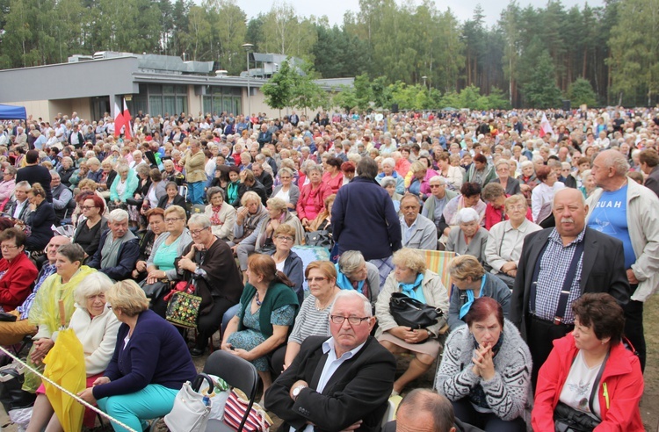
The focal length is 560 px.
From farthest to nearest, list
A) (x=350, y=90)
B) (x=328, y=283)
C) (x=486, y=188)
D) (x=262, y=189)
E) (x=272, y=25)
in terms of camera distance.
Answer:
1. (x=272, y=25)
2. (x=350, y=90)
3. (x=262, y=189)
4. (x=486, y=188)
5. (x=328, y=283)

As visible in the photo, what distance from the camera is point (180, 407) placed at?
311cm

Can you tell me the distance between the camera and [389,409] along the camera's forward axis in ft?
9.87

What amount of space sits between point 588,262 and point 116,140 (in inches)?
604

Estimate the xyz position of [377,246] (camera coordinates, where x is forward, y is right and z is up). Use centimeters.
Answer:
(520, 45, -28)

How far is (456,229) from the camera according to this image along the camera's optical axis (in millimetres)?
5137

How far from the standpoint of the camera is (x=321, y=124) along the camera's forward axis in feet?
80.0

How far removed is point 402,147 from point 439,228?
4230 millimetres

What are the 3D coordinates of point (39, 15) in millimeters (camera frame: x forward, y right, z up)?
(47875, -24950, 17302)

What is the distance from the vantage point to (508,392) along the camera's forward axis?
299cm

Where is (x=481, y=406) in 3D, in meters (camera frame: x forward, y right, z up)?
(3.13, 0.86, -1.08)

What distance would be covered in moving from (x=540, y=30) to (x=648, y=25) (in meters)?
16.5

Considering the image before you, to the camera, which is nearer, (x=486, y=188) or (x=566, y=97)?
(x=486, y=188)

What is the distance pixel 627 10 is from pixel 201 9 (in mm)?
43100

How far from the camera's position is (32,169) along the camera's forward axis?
28.2 feet

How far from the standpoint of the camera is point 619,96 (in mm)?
59344

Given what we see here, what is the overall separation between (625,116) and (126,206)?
29.1 metres

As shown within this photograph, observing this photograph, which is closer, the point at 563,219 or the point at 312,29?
the point at 563,219

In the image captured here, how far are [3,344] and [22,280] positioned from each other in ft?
2.28

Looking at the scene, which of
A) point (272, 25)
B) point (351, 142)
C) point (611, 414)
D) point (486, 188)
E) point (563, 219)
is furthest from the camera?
point (272, 25)

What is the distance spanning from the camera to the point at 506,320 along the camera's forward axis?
323 cm

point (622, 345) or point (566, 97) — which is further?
point (566, 97)

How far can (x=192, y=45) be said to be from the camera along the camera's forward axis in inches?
2453
